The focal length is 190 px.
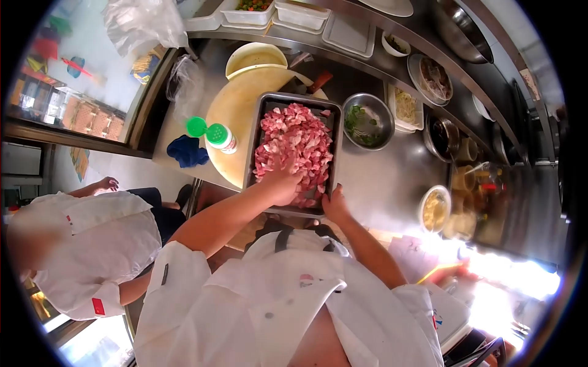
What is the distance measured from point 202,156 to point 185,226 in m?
0.394

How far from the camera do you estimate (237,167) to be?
2.083ft

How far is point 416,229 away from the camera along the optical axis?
77.6 cm

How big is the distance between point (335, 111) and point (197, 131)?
45.2 cm

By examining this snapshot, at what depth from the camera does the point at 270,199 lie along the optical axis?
436mm

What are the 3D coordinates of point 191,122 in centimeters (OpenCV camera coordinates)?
(-25.2, -13.7, 43.0)

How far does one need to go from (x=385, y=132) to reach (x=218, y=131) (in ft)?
2.014

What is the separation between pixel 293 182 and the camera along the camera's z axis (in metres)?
0.490

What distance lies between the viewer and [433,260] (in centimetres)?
173.5

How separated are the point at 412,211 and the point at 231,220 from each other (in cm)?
81.3

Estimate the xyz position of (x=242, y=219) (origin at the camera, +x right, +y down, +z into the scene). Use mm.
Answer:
(-101, 98, 402)

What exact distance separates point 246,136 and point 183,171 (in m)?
0.323

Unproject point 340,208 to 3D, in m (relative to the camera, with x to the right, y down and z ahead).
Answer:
(0.157, 0.100, 0.543)

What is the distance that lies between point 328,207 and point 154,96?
0.811 meters

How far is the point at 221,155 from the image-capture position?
624mm

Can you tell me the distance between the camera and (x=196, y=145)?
2.239 ft

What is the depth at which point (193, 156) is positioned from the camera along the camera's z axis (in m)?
0.678

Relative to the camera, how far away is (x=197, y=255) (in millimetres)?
304
